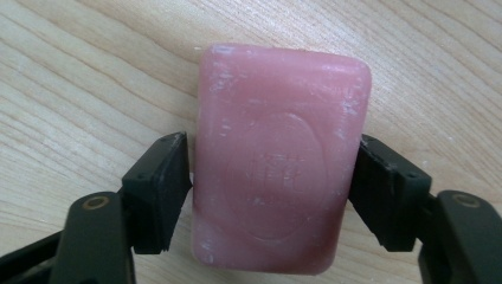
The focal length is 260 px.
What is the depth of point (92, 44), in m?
0.094
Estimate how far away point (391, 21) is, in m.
0.091
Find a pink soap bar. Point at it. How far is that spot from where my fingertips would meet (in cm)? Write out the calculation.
Where the fingertips would meet: pixel (270, 156), depth ~ 11.2 cm
Pink soap bar: pixel (283, 97), depth ~ 6.7 cm
Forward = object depth - fingertip depth = 6.7 - 11.2 = -4.5 cm
Right of the fingertips ~ 0.0 cm
Down from the fingertips ~ -1.8 cm
Total distance = sqrt(forward**2 + right**2 + down**2) = sqrt((-4.5)**2 + 0.0**2 + (-1.8)**2) = 4.8 cm
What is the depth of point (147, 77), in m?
0.097
